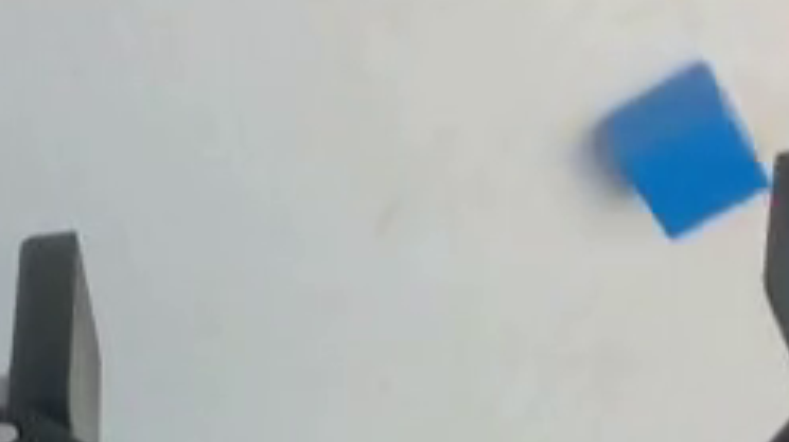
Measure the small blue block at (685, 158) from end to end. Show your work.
Real size ~ 3.7 cm
Edge pixels: (647, 92), (715, 211)
Size in pixels = sqrt((715 - 647)**2 + (211 - 92)**2) = 137 px
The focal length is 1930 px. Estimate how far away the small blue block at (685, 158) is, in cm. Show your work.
Distance = focal length * real size / size in pixels = 1930 * 3.7 / 137 = 52.1 cm
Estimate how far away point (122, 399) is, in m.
0.583
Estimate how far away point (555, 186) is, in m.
0.533
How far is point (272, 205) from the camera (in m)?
0.539
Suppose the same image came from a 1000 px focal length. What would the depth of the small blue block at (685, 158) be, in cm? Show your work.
Distance = focal length * real size / size in pixels = 1000 * 3.7 / 137 = 27.0 cm
